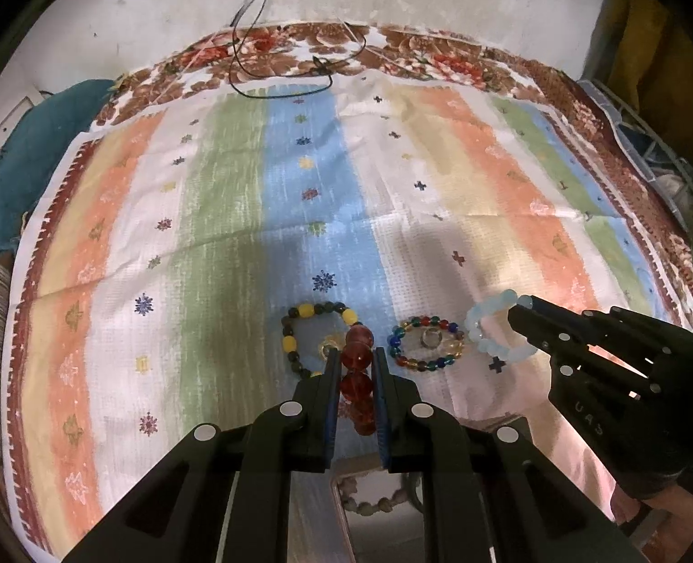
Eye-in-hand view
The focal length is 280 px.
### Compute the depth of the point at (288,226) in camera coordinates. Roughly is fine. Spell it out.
Eleven inches

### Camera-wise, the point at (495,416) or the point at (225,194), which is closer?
The point at (495,416)

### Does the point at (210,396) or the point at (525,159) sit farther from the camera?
The point at (525,159)

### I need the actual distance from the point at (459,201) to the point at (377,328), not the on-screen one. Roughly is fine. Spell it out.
Eight inches

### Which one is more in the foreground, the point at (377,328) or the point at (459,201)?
The point at (377,328)

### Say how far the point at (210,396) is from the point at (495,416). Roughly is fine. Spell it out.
Ten inches

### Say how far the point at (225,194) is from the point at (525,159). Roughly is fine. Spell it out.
Twenty inches

